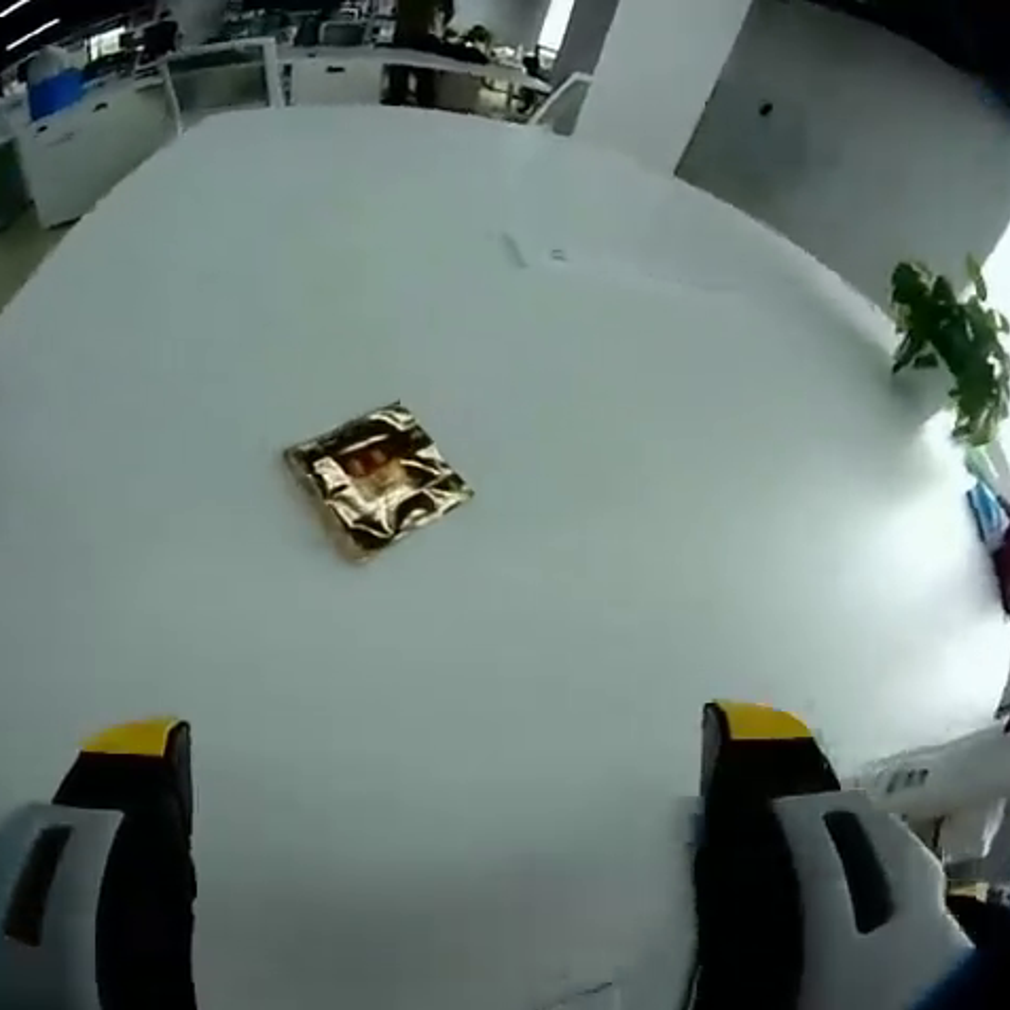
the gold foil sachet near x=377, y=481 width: 6.2 cm
